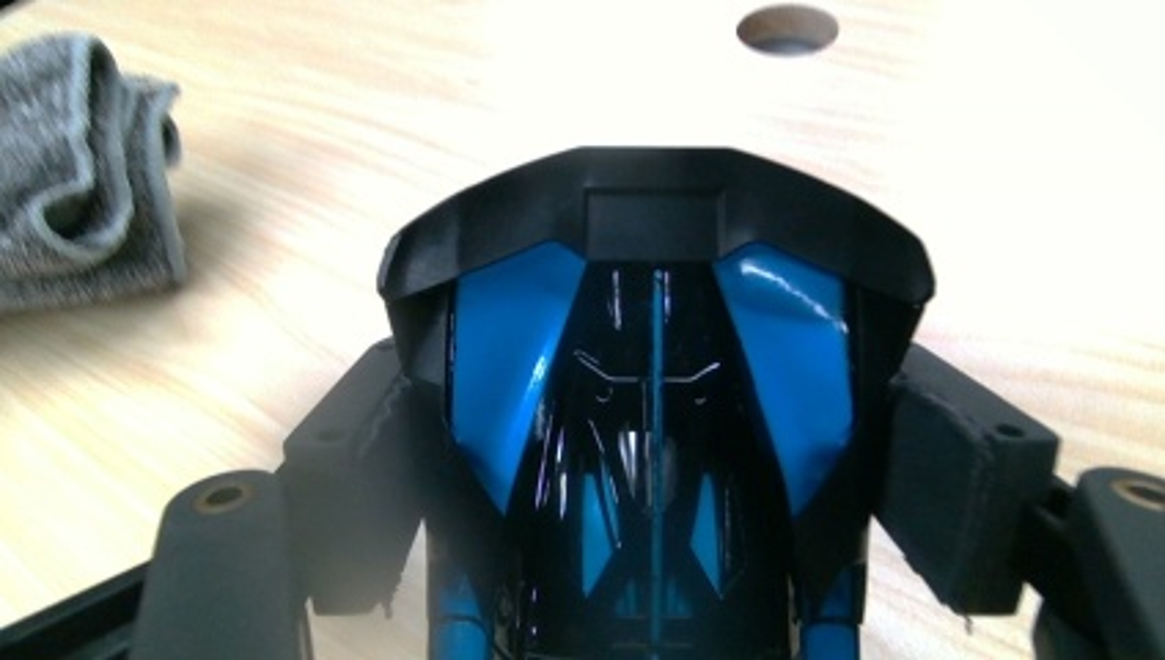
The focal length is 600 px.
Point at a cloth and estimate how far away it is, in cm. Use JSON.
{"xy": [83, 166], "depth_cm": 21.0}
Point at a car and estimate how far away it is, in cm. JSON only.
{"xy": [655, 413], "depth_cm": 7.7}
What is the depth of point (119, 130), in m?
0.219
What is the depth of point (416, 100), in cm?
30.3
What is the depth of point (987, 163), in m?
0.230
